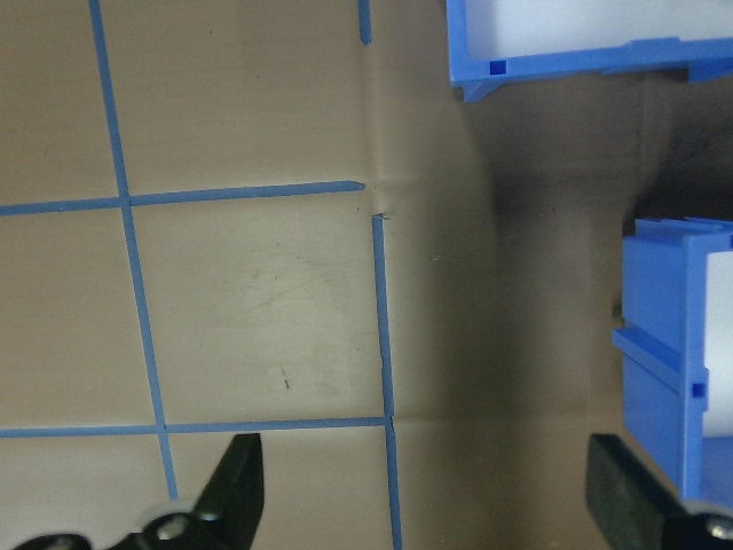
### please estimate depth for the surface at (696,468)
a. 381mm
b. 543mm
a

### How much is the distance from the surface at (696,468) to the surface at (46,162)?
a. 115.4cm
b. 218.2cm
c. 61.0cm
c

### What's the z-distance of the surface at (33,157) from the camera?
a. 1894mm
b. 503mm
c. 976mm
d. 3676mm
b

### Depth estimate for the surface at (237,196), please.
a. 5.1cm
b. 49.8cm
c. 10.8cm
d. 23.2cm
b

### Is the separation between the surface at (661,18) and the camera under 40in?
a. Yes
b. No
a

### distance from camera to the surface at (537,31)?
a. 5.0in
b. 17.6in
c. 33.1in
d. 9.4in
b

